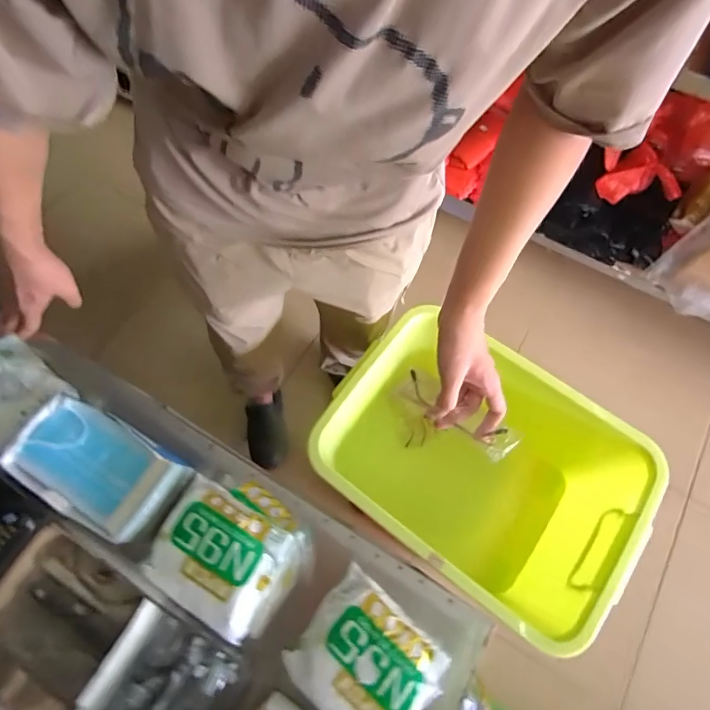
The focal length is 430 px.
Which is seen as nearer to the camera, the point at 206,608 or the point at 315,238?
the point at 206,608

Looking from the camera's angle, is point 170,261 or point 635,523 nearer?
point 635,523

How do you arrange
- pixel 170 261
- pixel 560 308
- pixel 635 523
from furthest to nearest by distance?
1. pixel 560 308
2. pixel 170 261
3. pixel 635 523

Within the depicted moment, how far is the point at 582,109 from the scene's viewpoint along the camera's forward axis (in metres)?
0.361

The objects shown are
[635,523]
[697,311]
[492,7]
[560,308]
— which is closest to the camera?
[492,7]

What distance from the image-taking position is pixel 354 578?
1.571ft

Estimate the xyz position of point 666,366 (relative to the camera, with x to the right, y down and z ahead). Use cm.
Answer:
(110.0, 4.0, 151.4)

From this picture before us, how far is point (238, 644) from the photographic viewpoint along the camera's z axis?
45.2cm

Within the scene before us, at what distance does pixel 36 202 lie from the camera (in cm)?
48.1

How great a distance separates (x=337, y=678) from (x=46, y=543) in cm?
36.0

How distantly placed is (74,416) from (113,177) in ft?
3.578

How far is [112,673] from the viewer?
440 millimetres

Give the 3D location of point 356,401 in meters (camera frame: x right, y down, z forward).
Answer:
(0.003, 0.097, 0.896)

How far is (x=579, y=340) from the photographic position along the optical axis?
1678 millimetres

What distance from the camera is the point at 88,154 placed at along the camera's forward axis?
1234 millimetres

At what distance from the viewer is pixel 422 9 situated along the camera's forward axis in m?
0.235

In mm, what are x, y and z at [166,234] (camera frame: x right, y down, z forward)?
(-662, -423, 1507)

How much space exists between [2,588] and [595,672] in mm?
1373

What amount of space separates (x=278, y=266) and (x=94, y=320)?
0.967 metres

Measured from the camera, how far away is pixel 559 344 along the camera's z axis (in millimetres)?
1706

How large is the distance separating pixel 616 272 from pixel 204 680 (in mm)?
1441

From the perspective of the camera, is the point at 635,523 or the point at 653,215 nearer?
the point at 635,523

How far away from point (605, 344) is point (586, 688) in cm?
110.9
